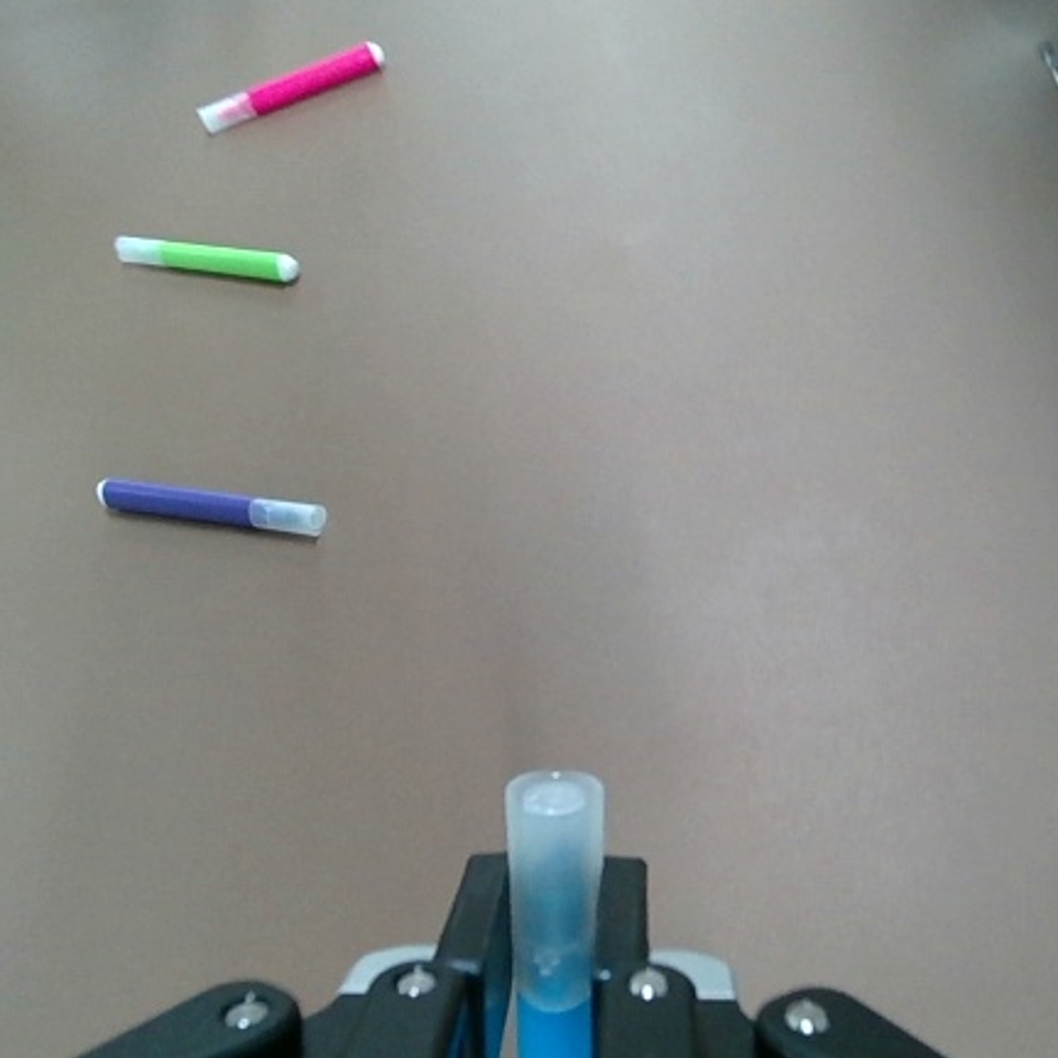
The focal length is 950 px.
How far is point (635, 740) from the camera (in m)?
0.388
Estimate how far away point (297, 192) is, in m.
0.607
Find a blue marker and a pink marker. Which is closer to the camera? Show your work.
Blue marker: at (241, 510), depth ≈ 46.9 cm
Pink marker: at (356, 62), depth ≈ 65.2 cm
Depths: 46.9 < 65.2
Closer: blue marker
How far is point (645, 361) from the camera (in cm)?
48.6
